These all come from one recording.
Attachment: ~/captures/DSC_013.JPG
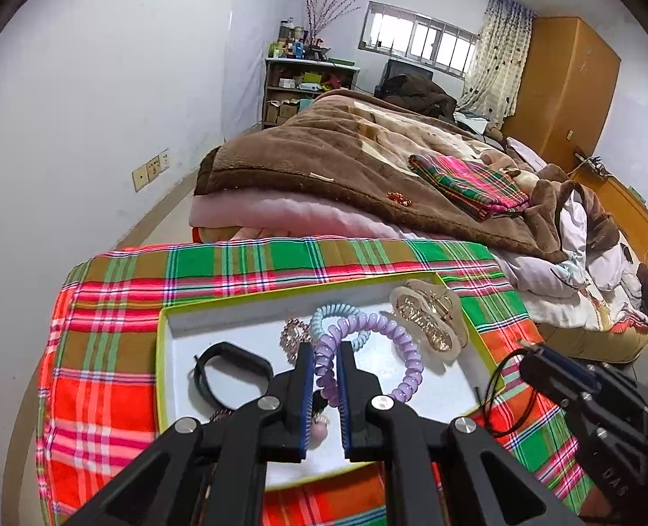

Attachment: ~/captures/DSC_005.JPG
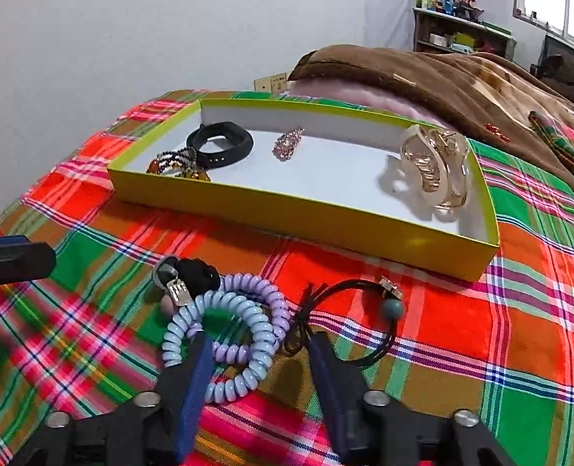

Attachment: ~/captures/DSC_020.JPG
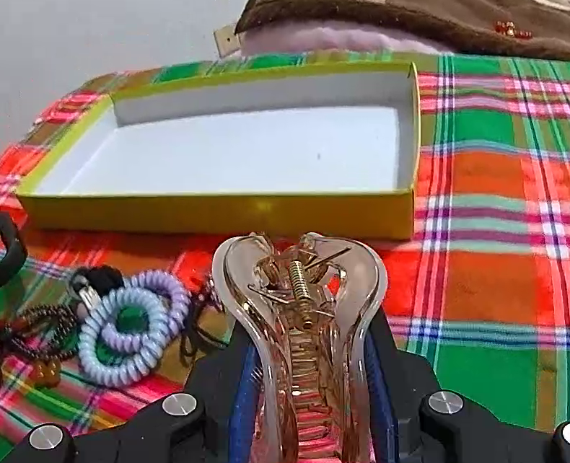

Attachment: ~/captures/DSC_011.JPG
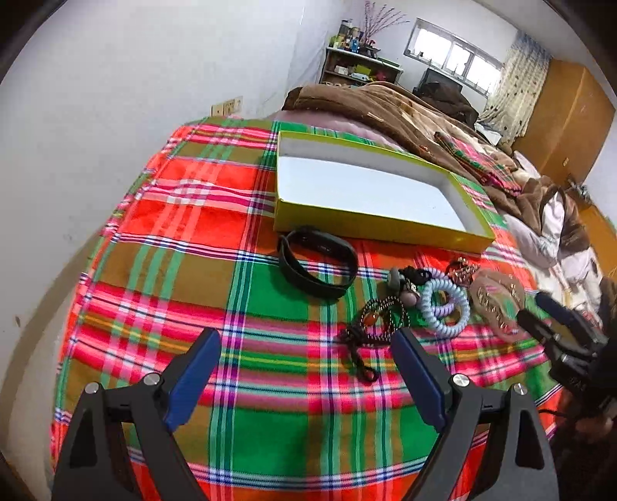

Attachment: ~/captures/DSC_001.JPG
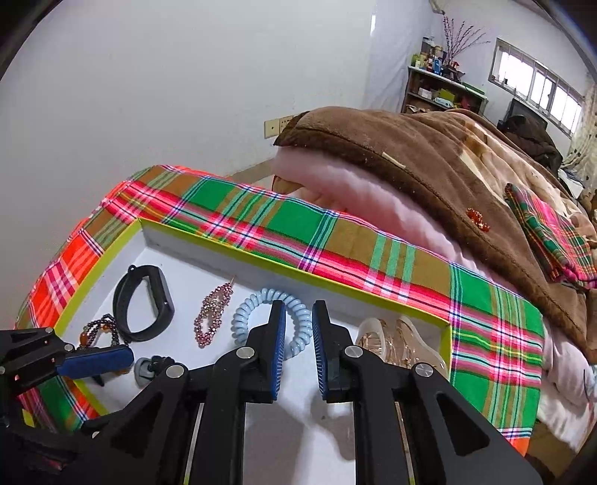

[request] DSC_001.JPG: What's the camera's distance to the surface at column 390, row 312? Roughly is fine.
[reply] 0.14 m
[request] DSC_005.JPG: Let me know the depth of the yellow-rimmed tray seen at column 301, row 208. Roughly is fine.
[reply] 0.17 m
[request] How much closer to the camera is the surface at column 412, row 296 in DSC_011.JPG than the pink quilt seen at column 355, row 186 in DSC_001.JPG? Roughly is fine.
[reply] 0.13 m
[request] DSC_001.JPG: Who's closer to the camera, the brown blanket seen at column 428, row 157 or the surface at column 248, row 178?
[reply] The brown blanket seen at column 428, row 157
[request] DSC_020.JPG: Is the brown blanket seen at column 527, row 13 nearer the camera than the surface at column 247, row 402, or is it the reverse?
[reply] The surface at column 247, row 402
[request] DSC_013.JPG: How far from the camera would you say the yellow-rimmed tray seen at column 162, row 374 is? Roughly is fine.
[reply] 0.16 m
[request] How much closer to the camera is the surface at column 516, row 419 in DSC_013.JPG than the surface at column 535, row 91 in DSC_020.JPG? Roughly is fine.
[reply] 0.11 m
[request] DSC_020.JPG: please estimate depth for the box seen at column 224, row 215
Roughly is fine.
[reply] 0.25 m
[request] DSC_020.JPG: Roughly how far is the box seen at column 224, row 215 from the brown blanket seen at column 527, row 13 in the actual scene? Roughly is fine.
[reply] 0.54 m
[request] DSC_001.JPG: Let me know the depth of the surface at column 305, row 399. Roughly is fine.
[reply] 0.12 m
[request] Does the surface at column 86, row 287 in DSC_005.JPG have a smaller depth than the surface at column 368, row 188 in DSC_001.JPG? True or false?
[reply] True
